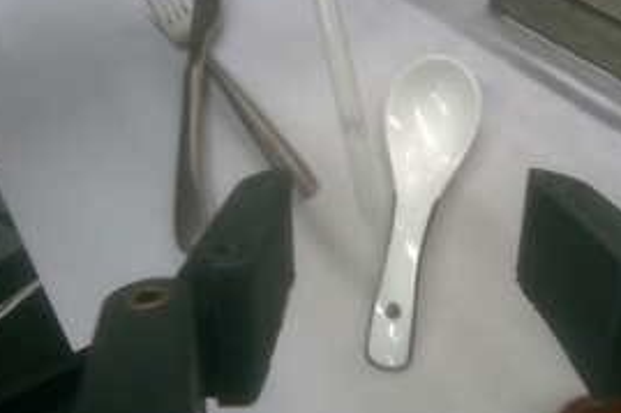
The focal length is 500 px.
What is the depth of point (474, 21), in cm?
26.8
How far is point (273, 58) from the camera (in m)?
0.280
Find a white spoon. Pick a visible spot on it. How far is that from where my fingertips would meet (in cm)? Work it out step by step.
Where the fingertips would meet: pixel (401, 200), depth ≈ 11.2 cm
White spoon: pixel (435, 95), depth ≈ 23.0 cm
Ahead = object depth - fingertip depth = 23.0 - 11.2 = 11.8 cm
Right of the fingertips ≈ 2.5 cm
Down from the fingertips ≈ -4.1 cm
Total distance = √(ahead² + right² + down²) = √(11.8² + 2.5² + (-4.1)²) = 12.7 cm
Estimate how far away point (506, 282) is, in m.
0.196
